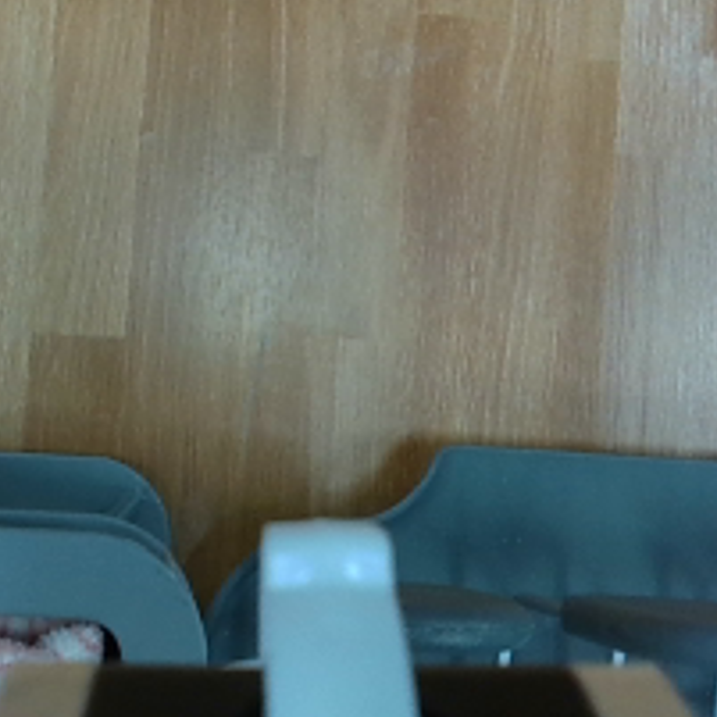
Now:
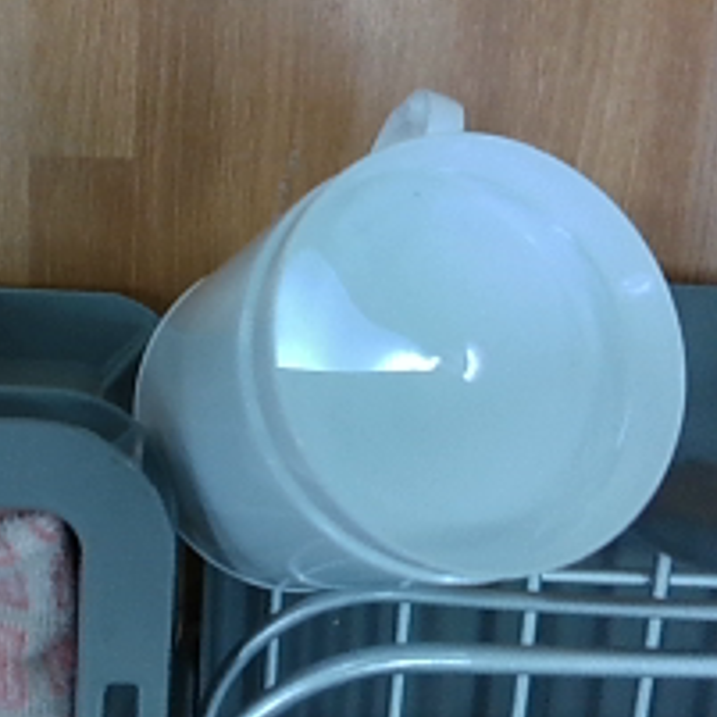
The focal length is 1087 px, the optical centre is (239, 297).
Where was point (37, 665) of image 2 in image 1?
out of view
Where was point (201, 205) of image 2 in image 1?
[182, 380]
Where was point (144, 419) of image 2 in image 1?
[160, 550]
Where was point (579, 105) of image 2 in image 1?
[505, 301]
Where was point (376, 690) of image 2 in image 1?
out of view
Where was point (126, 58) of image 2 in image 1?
[122, 251]
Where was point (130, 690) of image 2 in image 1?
out of view
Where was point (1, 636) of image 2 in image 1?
out of view
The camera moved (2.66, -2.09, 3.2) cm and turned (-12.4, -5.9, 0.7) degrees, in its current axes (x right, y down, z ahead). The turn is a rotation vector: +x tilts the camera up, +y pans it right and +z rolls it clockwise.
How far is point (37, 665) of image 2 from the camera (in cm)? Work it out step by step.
In image 1: out of view, so can't triangulate
Estimated depth ≈ 20.4 cm
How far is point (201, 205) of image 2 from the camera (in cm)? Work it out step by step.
In image 1: (182, 380)
Lens distortion: small
Corrected for the turn = (182, 380) rotated by (12.4, 5.9, -0.7) degrees = (294, 143)
Shift in x = 294 - 201 = 93 px
Pixels from centre = 294 - 239 = 55 px
Depth = (focal length × move right - pixels from centre × move ahead) / shift = (1087 × 2.66 - 55 × 3.2) / 93 = (2891.42 - 176) / 93 = 2715.42 / 93 = 29.2 cm
